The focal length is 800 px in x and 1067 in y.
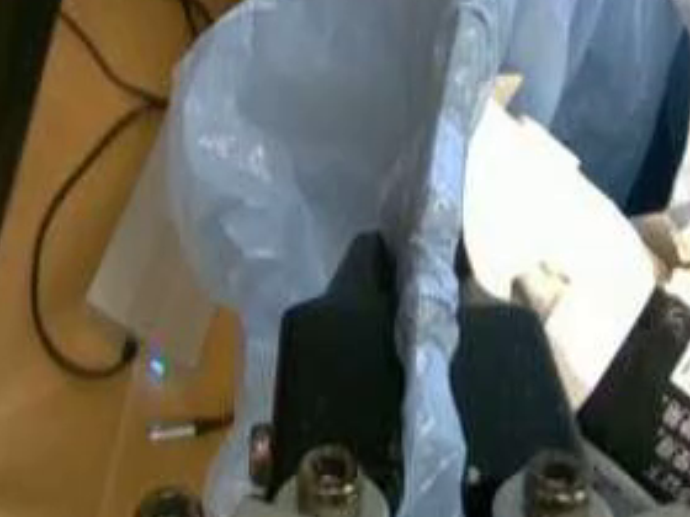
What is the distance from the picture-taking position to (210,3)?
114.5 cm

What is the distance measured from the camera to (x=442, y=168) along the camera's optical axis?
108 mm

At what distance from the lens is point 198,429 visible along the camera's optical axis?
36.06 inches

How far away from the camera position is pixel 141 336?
0.896 metres

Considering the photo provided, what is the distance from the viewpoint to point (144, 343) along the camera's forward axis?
2.959 feet

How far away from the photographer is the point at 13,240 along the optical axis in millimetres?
911

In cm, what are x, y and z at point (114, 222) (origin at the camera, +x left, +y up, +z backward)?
(27.9, 3.1, -97.0)

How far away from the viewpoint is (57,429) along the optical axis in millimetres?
856

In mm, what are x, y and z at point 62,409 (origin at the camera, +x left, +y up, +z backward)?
(307, -125, -866)

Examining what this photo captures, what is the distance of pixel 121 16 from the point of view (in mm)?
1082

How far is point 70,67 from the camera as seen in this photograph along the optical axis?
40.20 inches

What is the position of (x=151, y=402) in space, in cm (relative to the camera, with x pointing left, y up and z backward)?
(22.0, -12.4, -90.7)
